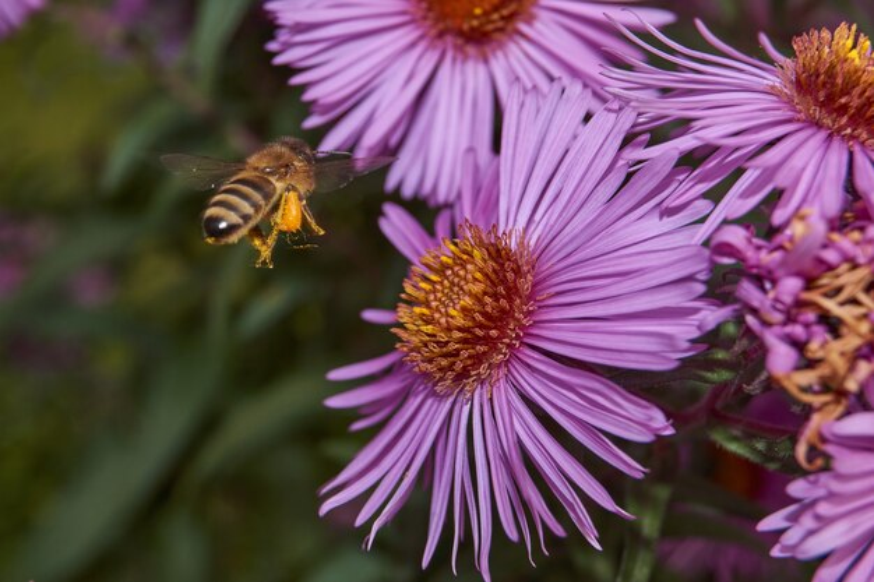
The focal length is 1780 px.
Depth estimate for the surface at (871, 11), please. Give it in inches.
6.9 in.
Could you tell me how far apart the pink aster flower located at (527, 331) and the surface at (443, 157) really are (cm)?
2.6 cm.
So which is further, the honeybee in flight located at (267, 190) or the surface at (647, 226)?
The honeybee in flight located at (267, 190).
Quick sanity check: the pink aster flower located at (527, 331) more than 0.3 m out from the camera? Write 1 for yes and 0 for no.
0
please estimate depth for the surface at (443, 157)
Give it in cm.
16.5 cm.
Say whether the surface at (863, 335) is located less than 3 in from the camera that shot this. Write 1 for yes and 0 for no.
0
